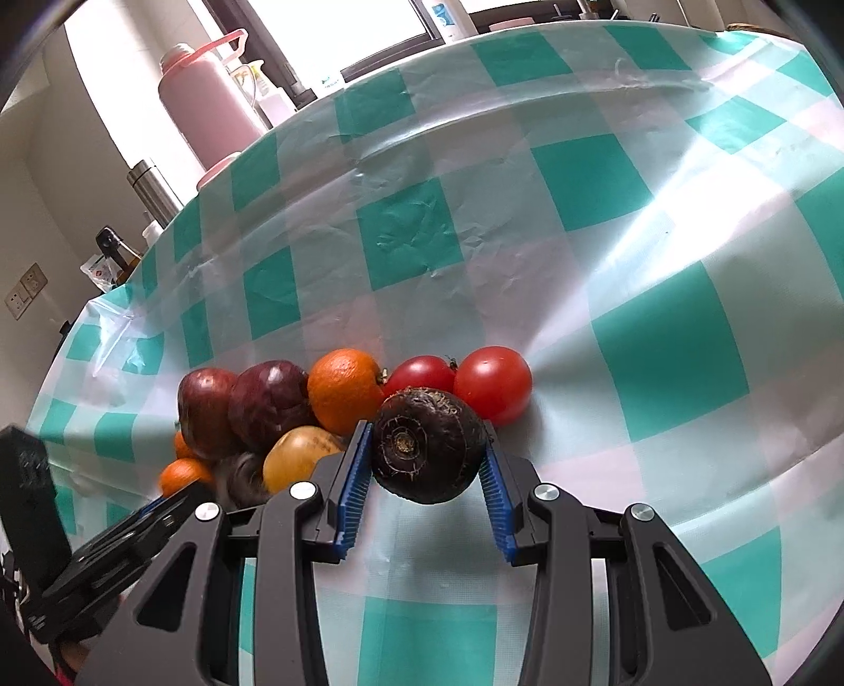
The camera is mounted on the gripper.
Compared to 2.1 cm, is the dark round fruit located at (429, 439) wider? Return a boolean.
true

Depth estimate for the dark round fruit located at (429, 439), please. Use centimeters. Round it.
approximately 10 cm

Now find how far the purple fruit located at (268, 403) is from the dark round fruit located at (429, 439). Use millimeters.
approximately 101 mm

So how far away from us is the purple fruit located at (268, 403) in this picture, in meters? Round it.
approximately 0.15 m

